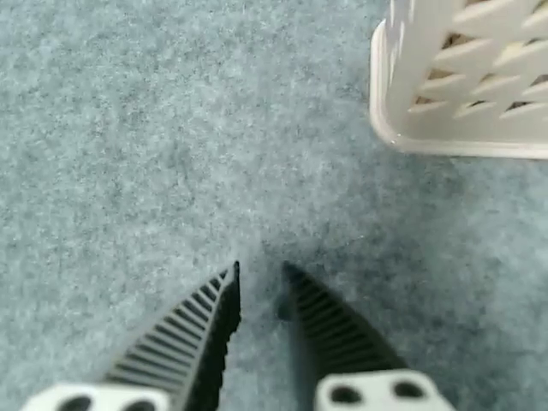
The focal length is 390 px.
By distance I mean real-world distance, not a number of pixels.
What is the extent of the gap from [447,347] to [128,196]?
139mm

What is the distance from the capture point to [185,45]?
175 mm

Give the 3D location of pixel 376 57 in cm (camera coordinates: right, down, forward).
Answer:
(4.6, -6.1, 16.3)

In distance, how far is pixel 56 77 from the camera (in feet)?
0.575

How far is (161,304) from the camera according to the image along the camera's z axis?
157mm

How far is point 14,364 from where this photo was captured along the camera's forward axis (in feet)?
0.514

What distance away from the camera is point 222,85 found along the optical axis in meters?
0.170

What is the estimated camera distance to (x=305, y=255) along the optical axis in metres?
0.156

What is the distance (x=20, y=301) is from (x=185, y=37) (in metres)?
0.133

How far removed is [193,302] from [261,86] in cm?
10.1

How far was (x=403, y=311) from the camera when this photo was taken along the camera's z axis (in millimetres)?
149

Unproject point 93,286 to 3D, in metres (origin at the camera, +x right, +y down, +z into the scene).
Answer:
(-0.071, 0.034, 0.160)

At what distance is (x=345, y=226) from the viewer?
0.156 m

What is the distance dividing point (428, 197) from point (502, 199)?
0.091ft

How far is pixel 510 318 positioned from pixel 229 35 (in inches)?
6.43

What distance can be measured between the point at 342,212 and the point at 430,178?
37 millimetres

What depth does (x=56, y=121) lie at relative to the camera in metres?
0.170

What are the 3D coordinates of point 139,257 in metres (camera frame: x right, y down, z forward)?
(-0.053, 0.022, 0.161)
